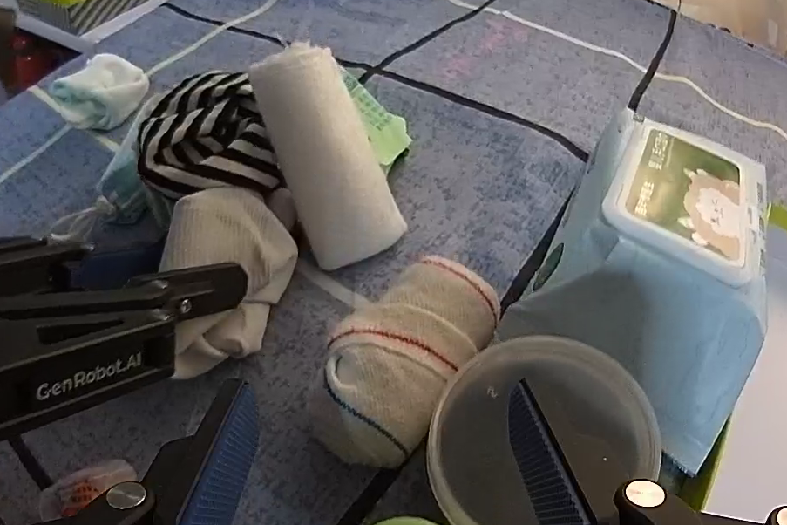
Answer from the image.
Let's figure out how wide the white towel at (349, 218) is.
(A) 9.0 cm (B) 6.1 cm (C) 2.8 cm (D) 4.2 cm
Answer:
D
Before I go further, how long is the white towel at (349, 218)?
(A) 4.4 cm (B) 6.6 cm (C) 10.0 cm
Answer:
C
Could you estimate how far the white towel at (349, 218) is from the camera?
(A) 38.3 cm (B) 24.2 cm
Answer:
B
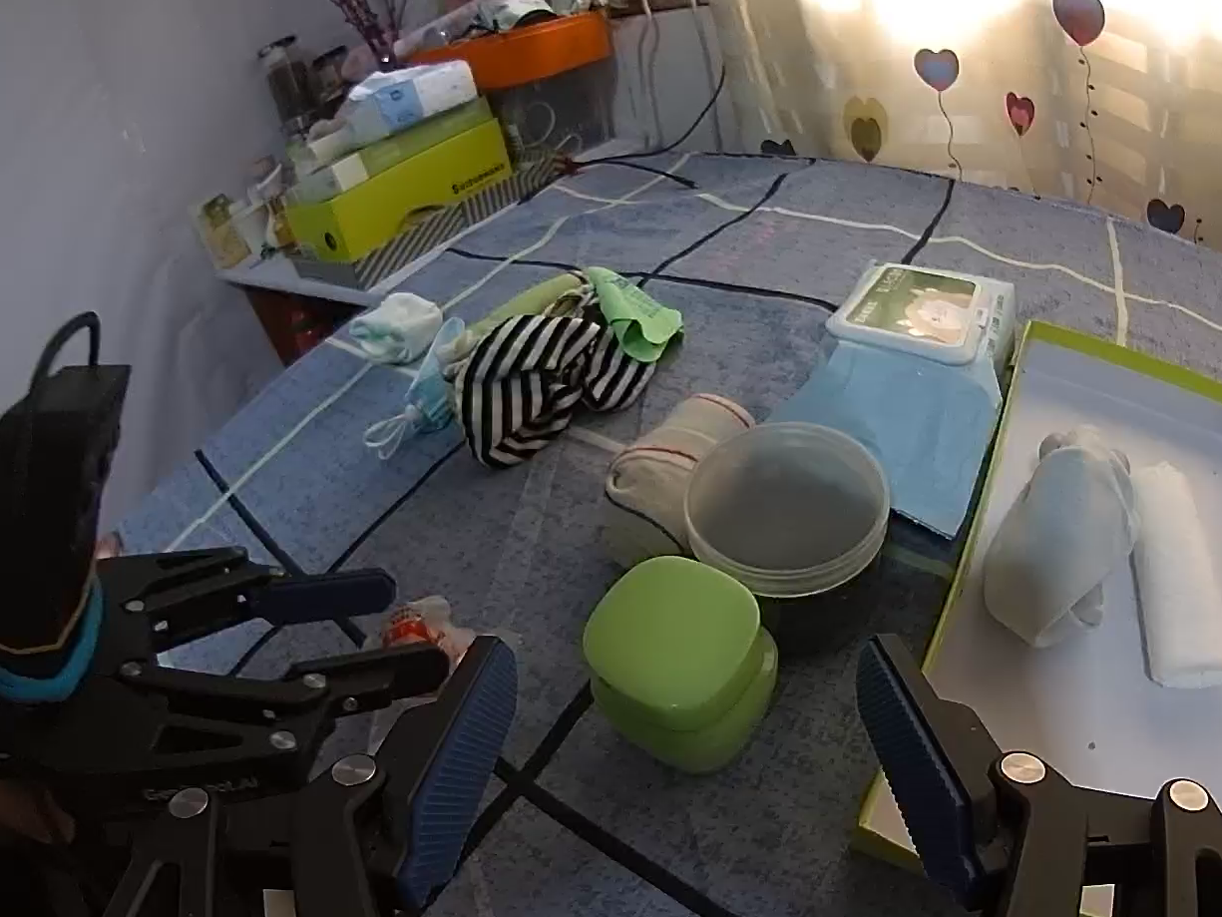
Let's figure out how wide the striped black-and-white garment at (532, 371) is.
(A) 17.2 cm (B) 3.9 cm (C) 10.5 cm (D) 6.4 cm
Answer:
D
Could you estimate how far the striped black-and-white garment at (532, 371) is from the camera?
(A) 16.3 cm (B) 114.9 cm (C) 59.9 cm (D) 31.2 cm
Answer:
D
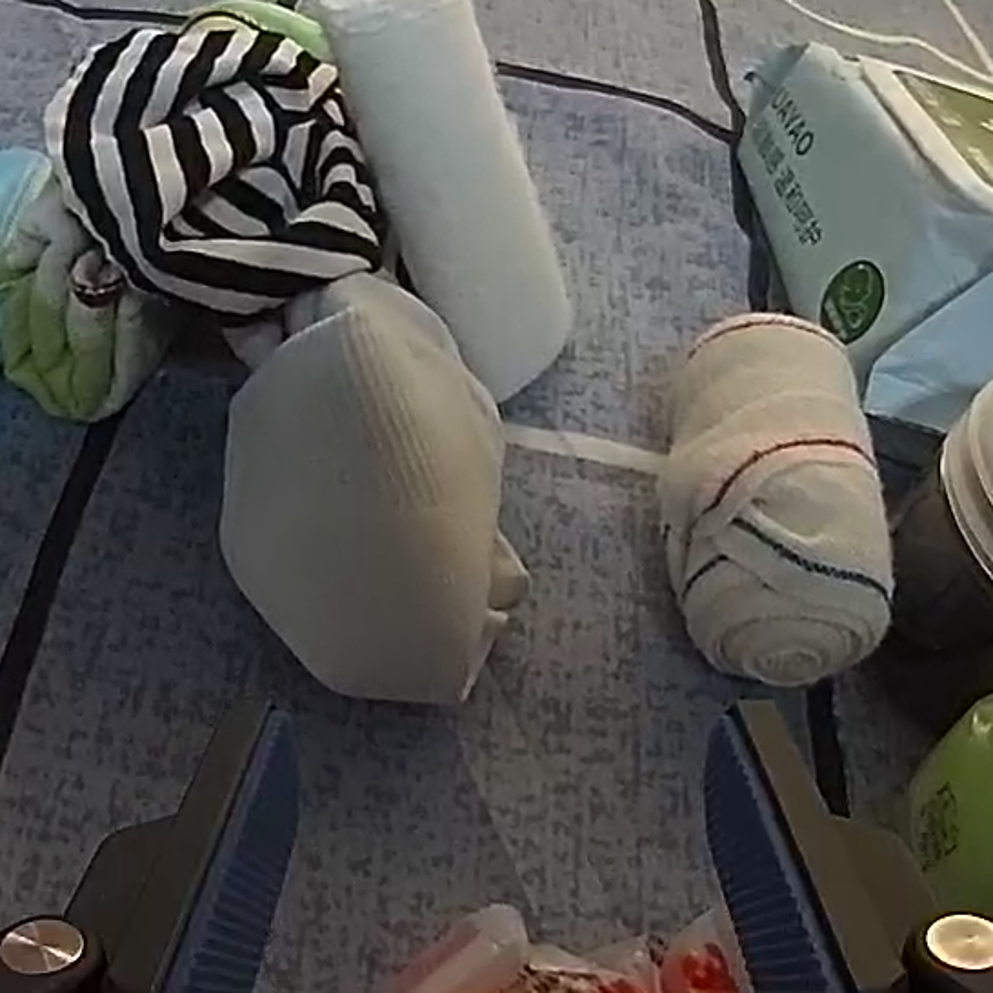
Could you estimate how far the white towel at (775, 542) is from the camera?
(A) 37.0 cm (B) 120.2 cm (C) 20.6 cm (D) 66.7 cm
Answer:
C
